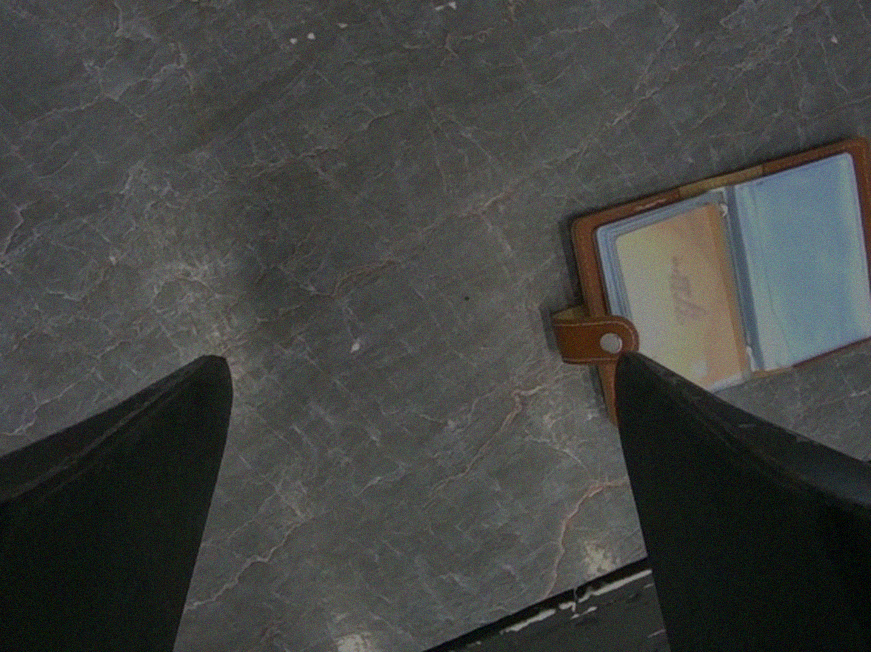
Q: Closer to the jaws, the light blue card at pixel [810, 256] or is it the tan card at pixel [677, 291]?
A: tan card
